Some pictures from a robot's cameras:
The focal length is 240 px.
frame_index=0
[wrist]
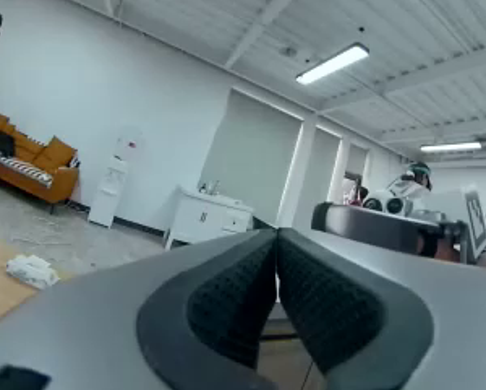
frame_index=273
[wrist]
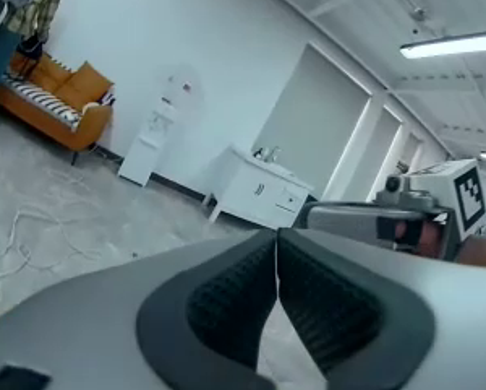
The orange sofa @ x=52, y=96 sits one hundred eighty-seven centimetres from the camera.
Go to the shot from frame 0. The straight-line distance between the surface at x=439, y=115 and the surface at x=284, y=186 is two hundred ninety-four centimetres.
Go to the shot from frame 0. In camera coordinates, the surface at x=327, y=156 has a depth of four hundred fifty-eight centimetres.
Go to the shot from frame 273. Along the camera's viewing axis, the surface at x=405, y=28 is one hundred eighty-nine centimetres out.
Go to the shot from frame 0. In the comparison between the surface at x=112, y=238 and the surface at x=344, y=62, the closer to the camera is the surface at x=344, y=62.
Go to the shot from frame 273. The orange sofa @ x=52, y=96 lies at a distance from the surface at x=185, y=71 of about one hundred thirty-one centimetres.
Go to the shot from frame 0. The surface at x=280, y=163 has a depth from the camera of four hundred twenty-four centimetres.
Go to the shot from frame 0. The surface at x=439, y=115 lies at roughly three hundred five centimetres from the camera.
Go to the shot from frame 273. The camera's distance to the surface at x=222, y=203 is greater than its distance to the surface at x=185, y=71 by forty centimetres.
